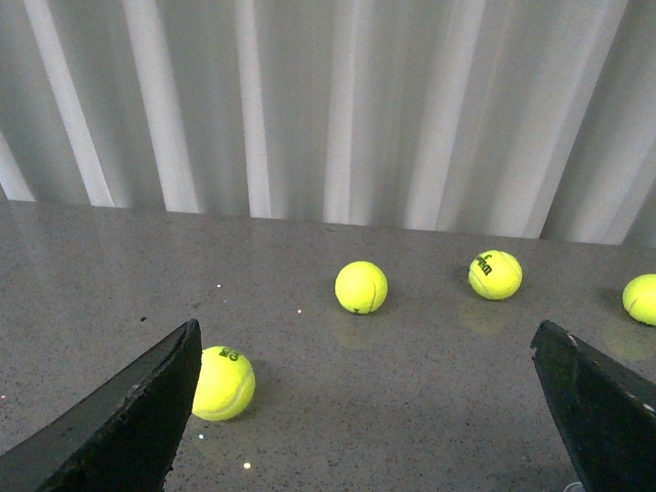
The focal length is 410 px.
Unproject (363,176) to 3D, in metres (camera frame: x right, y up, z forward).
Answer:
(0.061, 0.129, 0.702)

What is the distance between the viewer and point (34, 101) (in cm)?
68.0

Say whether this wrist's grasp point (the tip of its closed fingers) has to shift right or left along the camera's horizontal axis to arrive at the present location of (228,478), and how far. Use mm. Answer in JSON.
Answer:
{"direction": "left", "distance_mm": 93}

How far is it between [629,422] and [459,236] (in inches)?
27.22

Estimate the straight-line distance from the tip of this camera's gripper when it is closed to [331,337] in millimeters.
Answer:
400

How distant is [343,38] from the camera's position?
585 mm

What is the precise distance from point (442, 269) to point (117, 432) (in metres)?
0.610

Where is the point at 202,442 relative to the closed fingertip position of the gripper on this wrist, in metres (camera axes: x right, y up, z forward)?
(-0.122, -0.150, 0.264)

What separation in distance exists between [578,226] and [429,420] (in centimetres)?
52.7

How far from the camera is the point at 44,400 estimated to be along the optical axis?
15.55 inches

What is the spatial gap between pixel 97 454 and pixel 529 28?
702 mm

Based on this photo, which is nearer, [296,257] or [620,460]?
[620,460]

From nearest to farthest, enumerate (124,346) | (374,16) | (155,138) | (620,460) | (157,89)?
1. (620,460)
2. (124,346)
3. (374,16)
4. (157,89)
5. (155,138)

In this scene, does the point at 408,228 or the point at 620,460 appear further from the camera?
the point at 408,228

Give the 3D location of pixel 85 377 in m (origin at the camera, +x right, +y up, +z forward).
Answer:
(-0.251, -0.130, 0.420)

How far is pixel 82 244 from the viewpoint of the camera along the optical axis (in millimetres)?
642

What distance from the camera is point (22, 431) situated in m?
0.367

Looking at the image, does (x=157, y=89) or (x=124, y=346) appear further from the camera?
(x=157, y=89)

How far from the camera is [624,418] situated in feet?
0.241

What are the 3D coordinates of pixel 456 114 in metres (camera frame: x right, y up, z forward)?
(0.199, 0.213, 0.631)

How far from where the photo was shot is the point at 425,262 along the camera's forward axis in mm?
650

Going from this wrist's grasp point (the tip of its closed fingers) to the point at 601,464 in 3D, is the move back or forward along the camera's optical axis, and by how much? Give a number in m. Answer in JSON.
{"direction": "back", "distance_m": 0.022}

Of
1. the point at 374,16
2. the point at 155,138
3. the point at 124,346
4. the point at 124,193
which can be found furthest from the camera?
the point at 124,193

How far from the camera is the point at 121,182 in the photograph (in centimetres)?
75.5

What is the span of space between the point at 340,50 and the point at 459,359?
45.6cm

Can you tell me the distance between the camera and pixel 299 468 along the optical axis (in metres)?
0.352

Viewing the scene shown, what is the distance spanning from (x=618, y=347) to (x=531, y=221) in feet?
0.905
